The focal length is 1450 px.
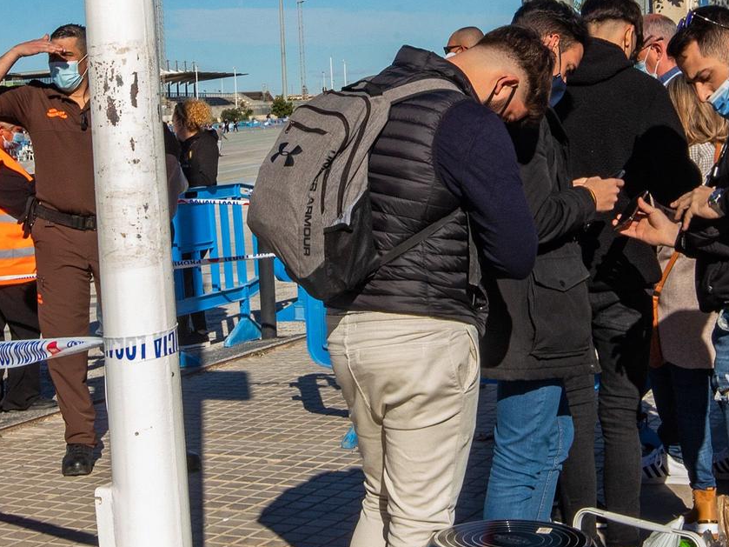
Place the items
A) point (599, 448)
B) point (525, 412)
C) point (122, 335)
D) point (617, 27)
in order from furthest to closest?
point (599, 448)
point (617, 27)
point (525, 412)
point (122, 335)

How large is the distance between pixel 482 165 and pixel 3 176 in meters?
5.53

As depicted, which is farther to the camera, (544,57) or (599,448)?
(599,448)

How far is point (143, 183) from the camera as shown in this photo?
389 cm

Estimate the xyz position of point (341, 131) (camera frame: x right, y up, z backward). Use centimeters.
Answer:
(-6, 37, -378)

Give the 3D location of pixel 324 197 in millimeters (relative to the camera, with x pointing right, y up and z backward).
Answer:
(-103, 197, -3775)

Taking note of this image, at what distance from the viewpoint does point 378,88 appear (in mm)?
3872

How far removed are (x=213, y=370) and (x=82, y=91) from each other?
3.46 meters

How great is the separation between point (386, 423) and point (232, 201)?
7.75 metres

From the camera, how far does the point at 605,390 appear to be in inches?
216

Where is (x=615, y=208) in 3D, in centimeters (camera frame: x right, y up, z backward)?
(82, 21, -469)

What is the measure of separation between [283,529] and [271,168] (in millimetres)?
2735

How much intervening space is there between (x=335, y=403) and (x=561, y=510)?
3720 millimetres

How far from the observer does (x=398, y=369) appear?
3.81 m

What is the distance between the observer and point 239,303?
39.9ft

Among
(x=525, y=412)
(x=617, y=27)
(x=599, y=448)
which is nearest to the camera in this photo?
(x=525, y=412)

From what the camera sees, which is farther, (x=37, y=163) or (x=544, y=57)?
(x=37, y=163)

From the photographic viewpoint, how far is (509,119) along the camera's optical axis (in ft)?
13.7

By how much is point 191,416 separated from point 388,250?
5.31 m

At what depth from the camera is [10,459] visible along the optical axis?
7.89 metres

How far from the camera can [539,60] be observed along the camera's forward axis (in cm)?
414

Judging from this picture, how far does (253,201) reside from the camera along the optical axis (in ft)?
12.8

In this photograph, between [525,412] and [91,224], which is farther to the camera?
[91,224]
